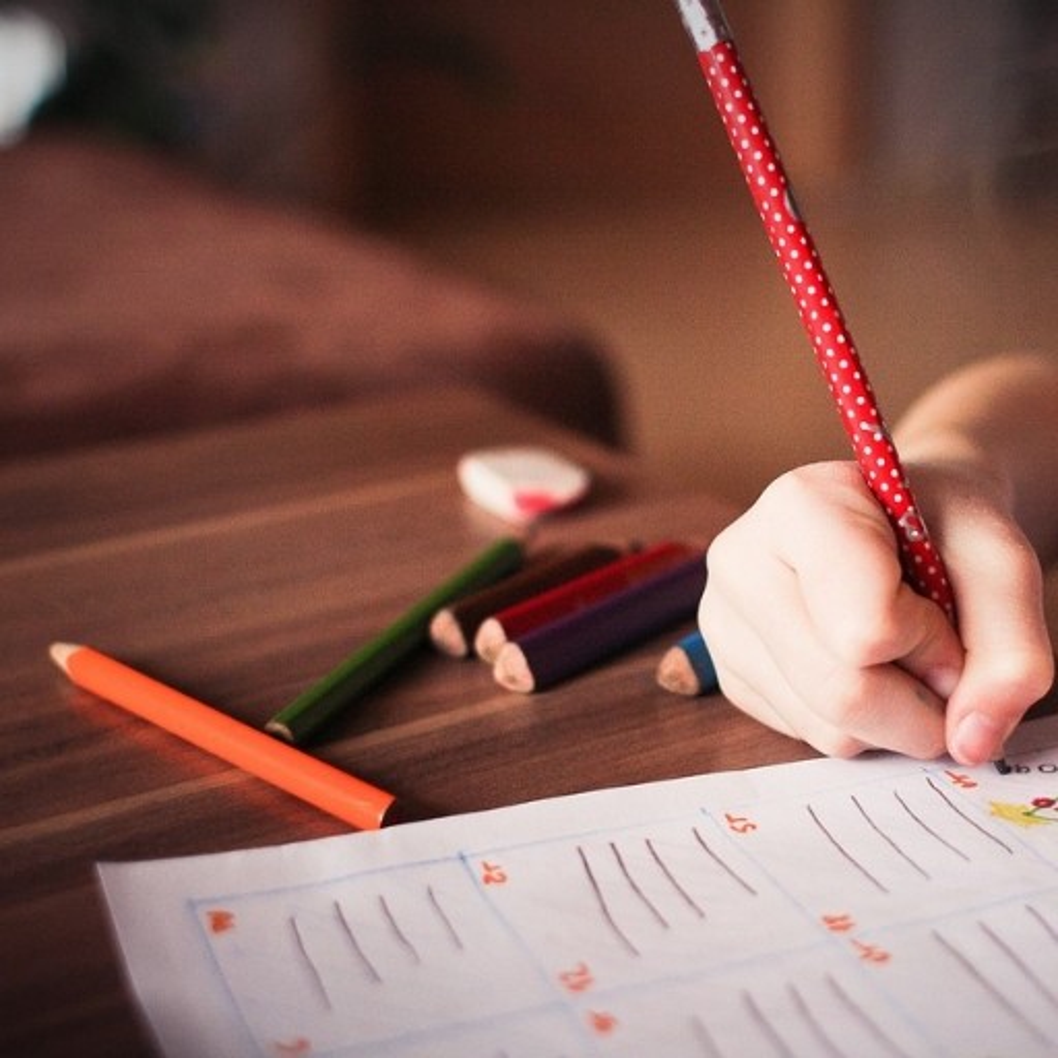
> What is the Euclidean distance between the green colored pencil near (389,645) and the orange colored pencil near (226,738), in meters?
0.057m
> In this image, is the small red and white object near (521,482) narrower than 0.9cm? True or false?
false
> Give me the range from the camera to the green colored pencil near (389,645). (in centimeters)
51.1cm
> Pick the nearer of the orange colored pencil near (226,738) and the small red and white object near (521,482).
the orange colored pencil
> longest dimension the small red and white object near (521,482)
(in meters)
0.036m
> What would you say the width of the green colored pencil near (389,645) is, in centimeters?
0.8cm
